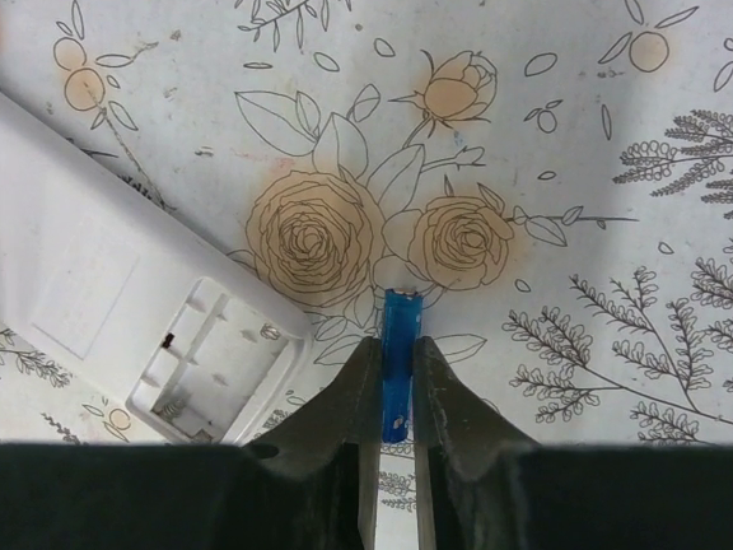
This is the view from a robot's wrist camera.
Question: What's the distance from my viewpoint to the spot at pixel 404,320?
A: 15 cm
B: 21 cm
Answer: A: 15 cm

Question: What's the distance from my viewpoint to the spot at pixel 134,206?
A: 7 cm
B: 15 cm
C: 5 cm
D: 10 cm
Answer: B: 15 cm

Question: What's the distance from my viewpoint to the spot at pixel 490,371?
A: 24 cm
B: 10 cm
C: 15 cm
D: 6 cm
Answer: C: 15 cm

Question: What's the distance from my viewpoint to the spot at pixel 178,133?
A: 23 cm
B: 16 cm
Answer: B: 16 cm

